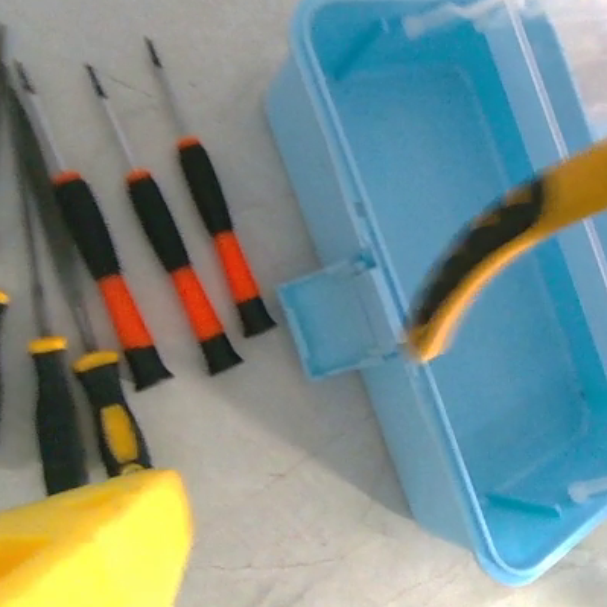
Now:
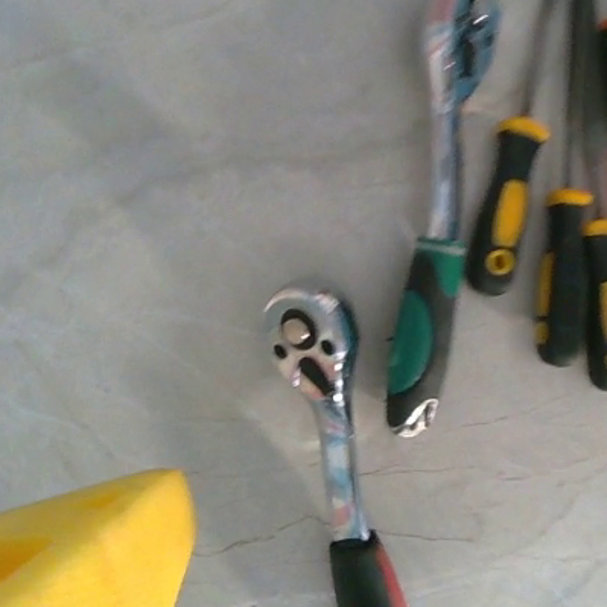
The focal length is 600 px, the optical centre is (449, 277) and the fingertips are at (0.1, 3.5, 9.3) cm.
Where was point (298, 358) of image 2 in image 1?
out of view
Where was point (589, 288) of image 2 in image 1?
[94, 417]
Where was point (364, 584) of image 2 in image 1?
out of view
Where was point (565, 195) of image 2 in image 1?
[36, 346]
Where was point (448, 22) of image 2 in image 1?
out of view
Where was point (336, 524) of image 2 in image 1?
out of view
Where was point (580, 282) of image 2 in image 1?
[78, 416]
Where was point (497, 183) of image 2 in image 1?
out of view
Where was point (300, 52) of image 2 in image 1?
out of view
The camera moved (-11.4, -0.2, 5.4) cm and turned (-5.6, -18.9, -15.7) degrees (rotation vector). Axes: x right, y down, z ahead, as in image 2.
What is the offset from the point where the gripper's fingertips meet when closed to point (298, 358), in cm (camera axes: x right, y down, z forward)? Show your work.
Same point in image 1: out of view, so can't triangulate
Estimated depth ≈ 18.0 cm
Right of the camera = (x - centre x) · depth / focal length = (298 - 449) · 18.0 / 600 = -4.5 cm
Down from the camera = (y - centre y) · depth / focal length = (358 - 277) · 18.0 / 600 = 2.4 cm
From the fingertips = (right, down, depth) - fingertips = (-4.5, 2.4, 18.0) - (0.1, 3.5, 9.3) = (-4.6, -1.1, 8.7) cm
Would the fingertips close on that exact spot? no
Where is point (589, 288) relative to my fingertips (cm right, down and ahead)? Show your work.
Same point in image 1: (94, 417)
Lens distortion: small
Corrected for the turn = (94, 417) rotated by (5.6, 18.9, 15.7) degrees = (312, 281)
Shift in x = 312 - 589 = -277 px
Pixels from centre = 312 - 449 = -137 px
Depth = (focal length · move right - pixels from centre · move ahead) / shift = (600 · (-11.4) - (-137) · 5.4) / (-277) = (-6840 - (-739.8)) / (-277) = -6100.2 / (-277) = 22.0 cm
Right of the camera = (x - centre x) · depth / focal length = (589 - 449) · 22.0 / 600 = 5.1 cm
Down from the camera = (y - centre y) · depth / focal length = (288 - 277) · 22.0 / 600 = 0.4 cm
From the fingertips = (right, down, depth) - fingertips = (5.1, 0.4, 22.0) - (0.1, 3.5, 9.3) = (5.0, -3.1, 12.7) cm
Would the fingertips close on that exact spot? no
